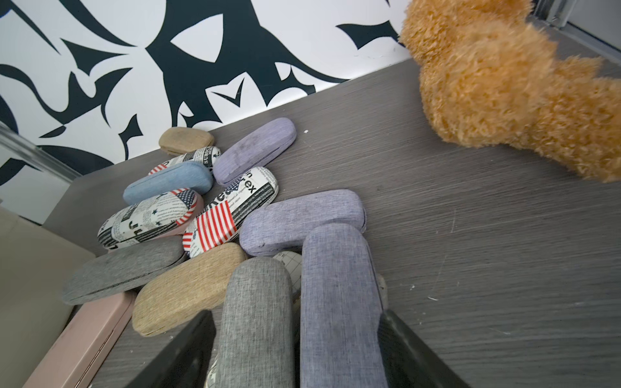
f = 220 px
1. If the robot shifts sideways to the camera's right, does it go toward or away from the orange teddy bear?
toward
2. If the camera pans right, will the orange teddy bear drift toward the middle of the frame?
yes
